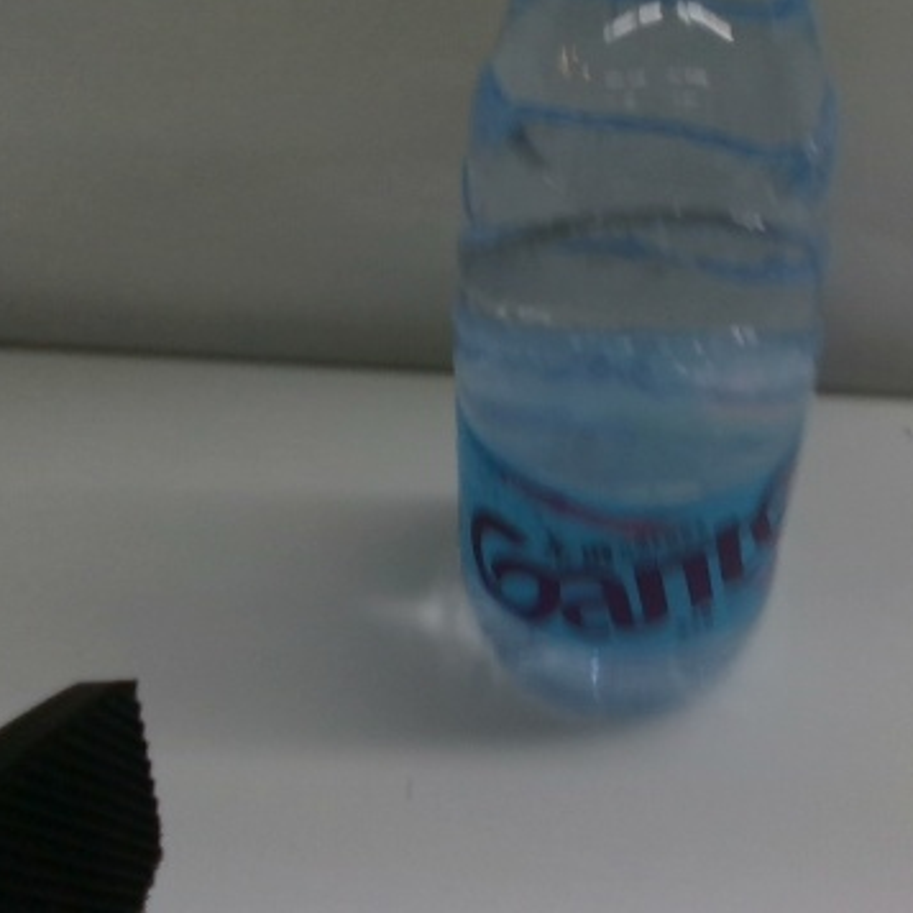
Operator: gripper pushed 3.1cm where it points... still short of the bottle located at (635, 377)?
Robot: Yes.
Operator: Should the arm shift up or down, in the image from its camera, to be aimed at the bottle located at (635, 377)?
Robot: up
